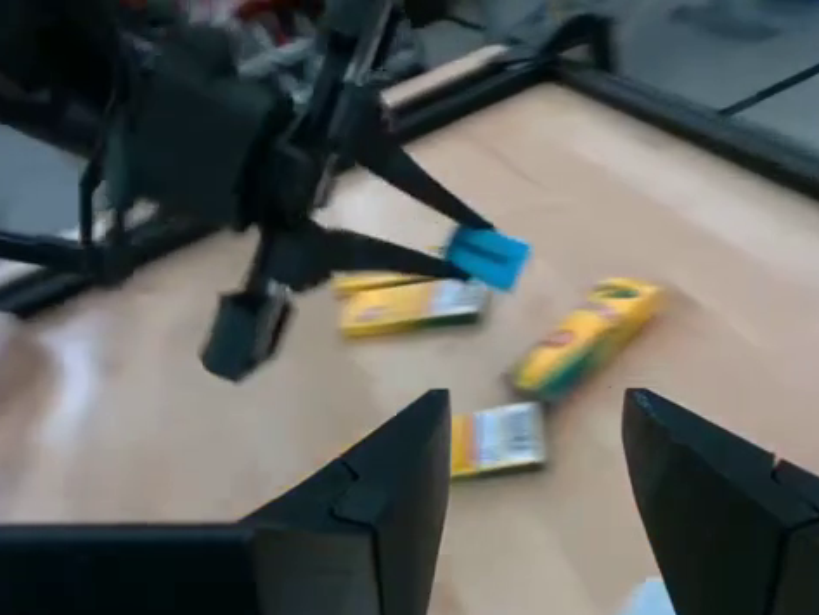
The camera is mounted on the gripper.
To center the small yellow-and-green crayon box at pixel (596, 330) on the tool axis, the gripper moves 0.05 m to the right and 0.06 m down.
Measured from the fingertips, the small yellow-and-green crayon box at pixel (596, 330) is 0.19 m away.
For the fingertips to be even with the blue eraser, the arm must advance 0.14 m.
